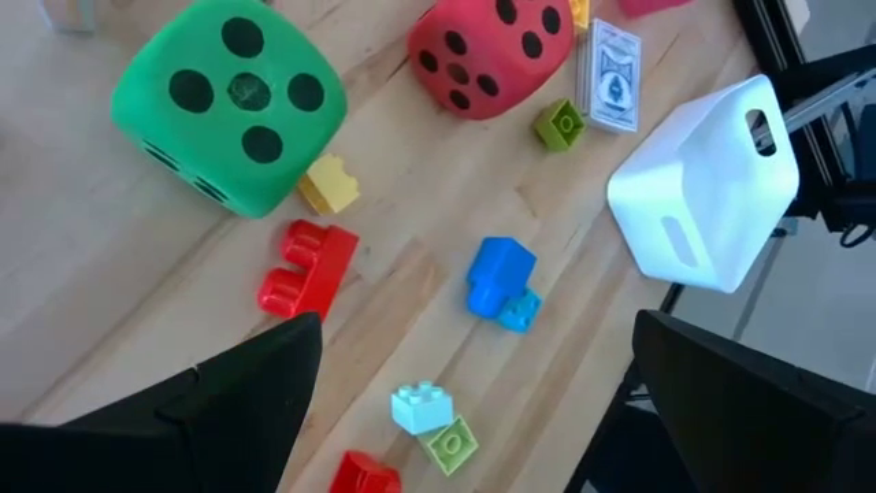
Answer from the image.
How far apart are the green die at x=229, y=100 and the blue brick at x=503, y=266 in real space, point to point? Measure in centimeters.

20.8 centimeters

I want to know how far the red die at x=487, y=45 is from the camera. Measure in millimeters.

261 millimeters

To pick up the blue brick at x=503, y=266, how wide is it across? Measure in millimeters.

44 millimeters

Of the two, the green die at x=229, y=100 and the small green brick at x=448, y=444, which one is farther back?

the small green brick

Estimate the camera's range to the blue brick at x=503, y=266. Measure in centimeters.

32.6 centimeters

